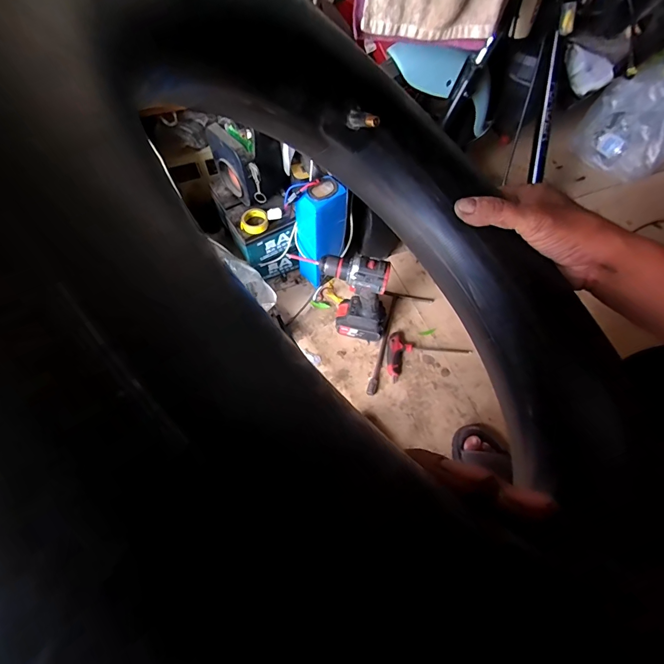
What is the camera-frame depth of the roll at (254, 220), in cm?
80.9
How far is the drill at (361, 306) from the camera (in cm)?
82.7
